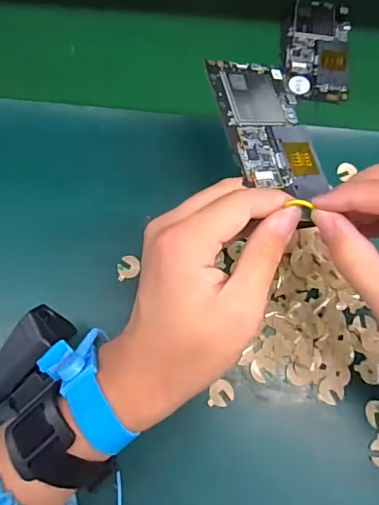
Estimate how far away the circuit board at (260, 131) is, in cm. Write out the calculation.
Edge pixels: (238, 63), (293, 197)
Physical size ≈ 9.8 cm
Size in the image = √((293 − 238)² + (197 − 63)²) = 145 px
Focal length ≈ 450 px
Depth = focal length × physical size / size in the image = 450 × 9.8 / 145 = 30.4 cm
